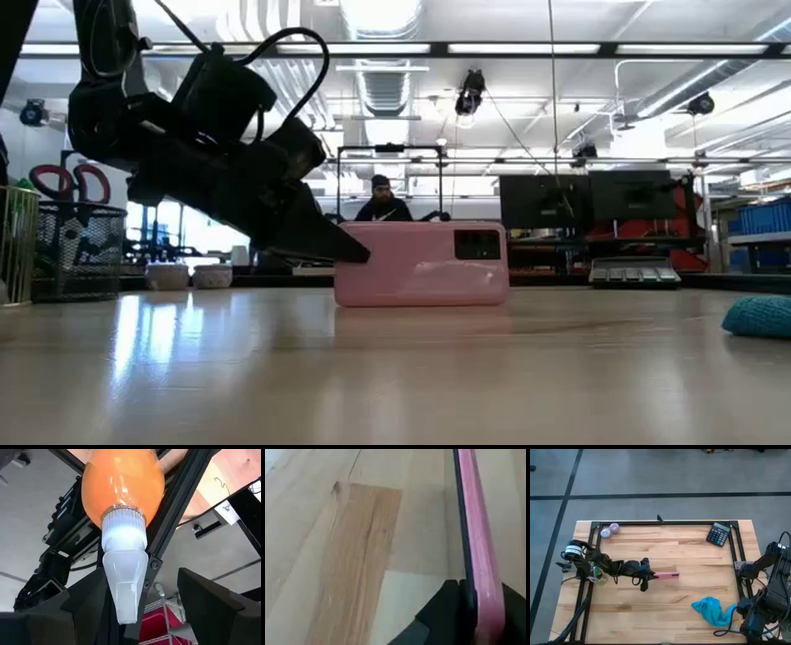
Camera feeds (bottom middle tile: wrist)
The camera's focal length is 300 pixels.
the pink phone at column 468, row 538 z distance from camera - 8.9 cm.
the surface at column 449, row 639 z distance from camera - 6.4 cm.
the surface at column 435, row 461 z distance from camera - 24.4 cm.
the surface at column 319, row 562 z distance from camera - 16.9 cm.
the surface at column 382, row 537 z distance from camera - 18.3 cm.
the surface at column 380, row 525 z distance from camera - 19.1 cm.
